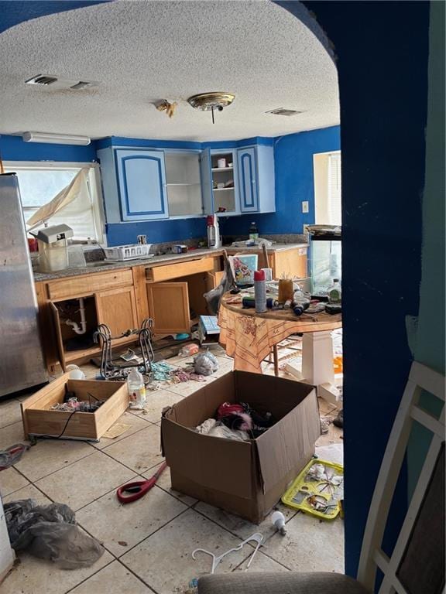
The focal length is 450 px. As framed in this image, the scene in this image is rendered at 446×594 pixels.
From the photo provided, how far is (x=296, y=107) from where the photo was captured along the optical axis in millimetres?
3809

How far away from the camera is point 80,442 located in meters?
2.78

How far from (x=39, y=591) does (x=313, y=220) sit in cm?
449

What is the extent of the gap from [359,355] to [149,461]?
1.70 m

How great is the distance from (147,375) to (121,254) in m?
1.37

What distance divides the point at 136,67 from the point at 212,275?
273cm

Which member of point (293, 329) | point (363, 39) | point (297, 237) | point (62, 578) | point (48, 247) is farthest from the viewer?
point (297, 237)

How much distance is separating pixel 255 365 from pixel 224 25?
1.78m

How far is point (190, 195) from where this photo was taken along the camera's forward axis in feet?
18.6

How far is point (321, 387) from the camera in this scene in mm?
3166

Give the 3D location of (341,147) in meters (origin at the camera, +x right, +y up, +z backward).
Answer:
(0.32, 0.41, -1.21)

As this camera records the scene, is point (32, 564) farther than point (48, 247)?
No

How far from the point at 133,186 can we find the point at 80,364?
6.29ft

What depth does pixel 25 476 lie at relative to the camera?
2.46m

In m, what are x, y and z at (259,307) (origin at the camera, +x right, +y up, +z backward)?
(0.20, -0.06, -2.49)

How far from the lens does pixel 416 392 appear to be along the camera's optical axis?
3.49 ft

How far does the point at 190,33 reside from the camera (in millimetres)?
2061

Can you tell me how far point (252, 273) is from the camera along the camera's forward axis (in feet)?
11.1

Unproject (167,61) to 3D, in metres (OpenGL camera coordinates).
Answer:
(-0.30, 1.28, -2.42)

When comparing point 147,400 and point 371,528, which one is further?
point 147,400

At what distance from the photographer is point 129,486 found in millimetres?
2291

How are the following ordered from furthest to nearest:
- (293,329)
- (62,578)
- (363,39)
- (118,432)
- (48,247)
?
(48,247) → (118,432) → (293,329) → (62,578) → (363,39)

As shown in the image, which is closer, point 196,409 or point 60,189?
point 196,409
